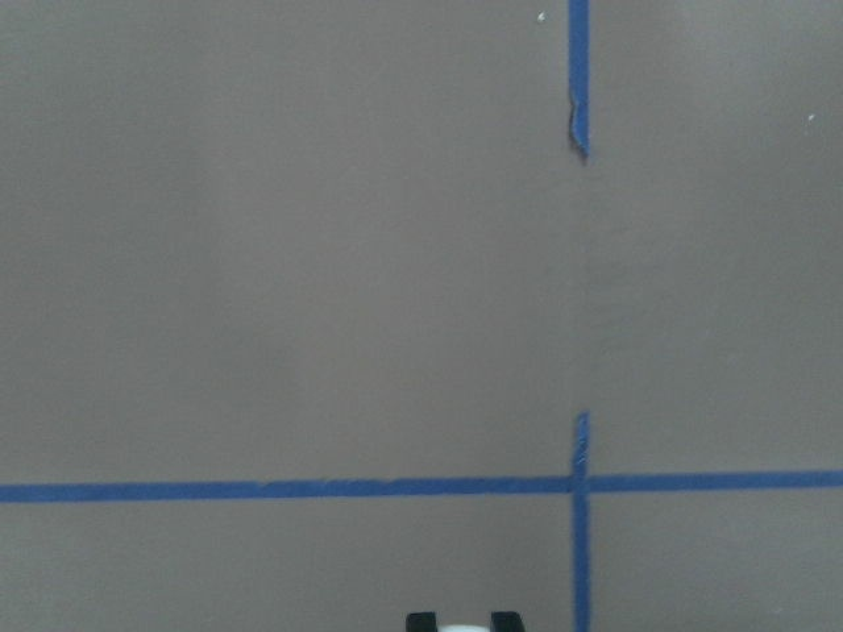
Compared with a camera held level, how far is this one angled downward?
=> 85 deg
